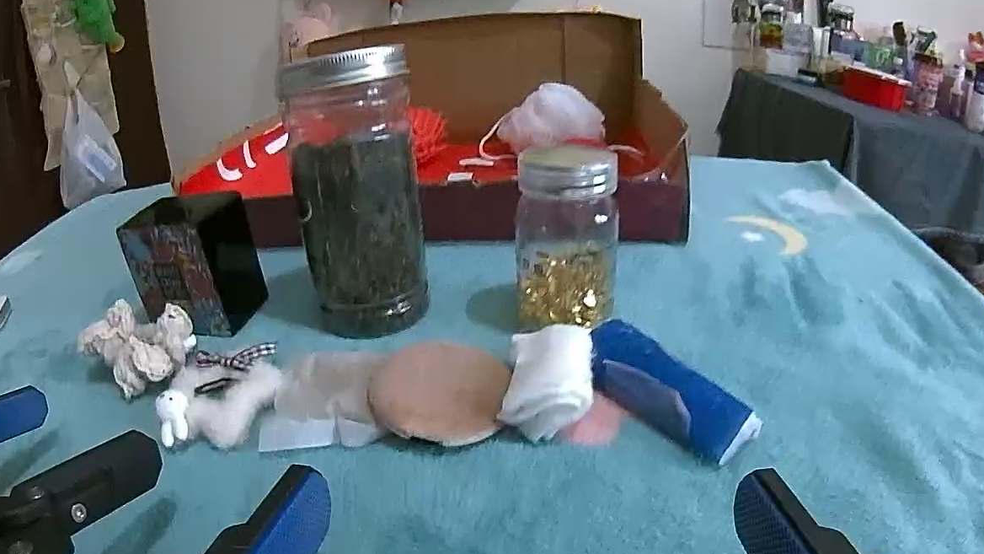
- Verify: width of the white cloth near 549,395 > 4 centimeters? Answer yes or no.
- No.
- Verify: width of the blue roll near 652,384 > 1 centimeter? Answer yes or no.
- Yes.
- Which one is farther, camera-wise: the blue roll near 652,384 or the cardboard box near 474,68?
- The cardboard box, it's more distant.
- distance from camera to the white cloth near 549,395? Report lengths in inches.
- Somewhere near 6.5 inches.
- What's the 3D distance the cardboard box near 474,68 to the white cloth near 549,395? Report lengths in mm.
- I get 431 millimeters.
